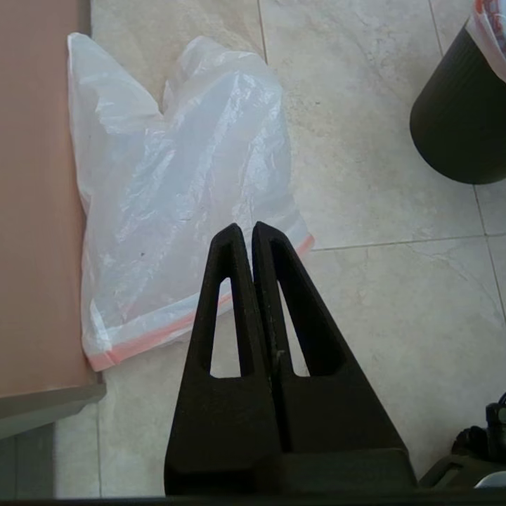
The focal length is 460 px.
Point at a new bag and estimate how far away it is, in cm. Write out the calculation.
Location: (174, 211)
Opposite edges: (82, 202), (291, 191)
Apparent size = sqrt((291 - 82)^2 + (202 - 191)^2) = 209 px
Physical size: about 27.2 cm
Depth = focal length * physical size / apparent size = 460 * 27.2 / 209 = 59.9 cm
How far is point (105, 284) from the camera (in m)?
0.565
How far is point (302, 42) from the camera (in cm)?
80.0
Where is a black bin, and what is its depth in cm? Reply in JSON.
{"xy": [469, 133], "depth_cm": 62.6}
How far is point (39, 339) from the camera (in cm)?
44.5
